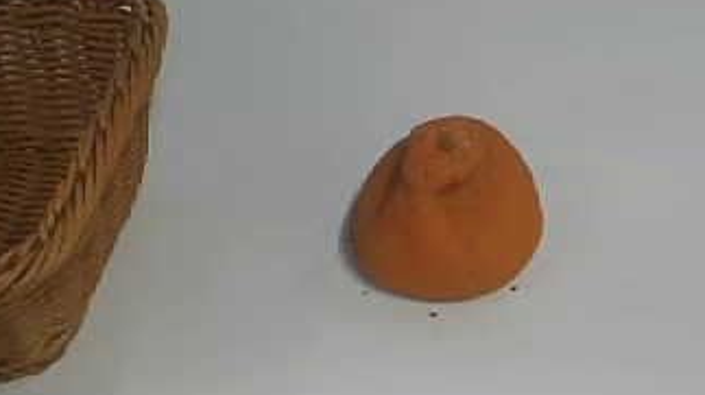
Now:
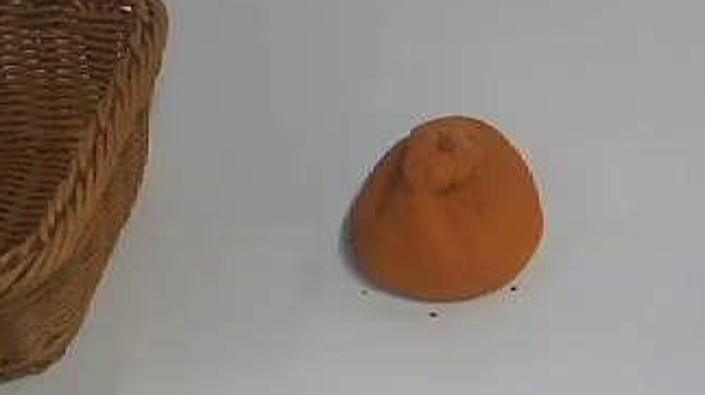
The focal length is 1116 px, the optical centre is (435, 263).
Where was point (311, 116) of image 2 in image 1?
[315, 38]
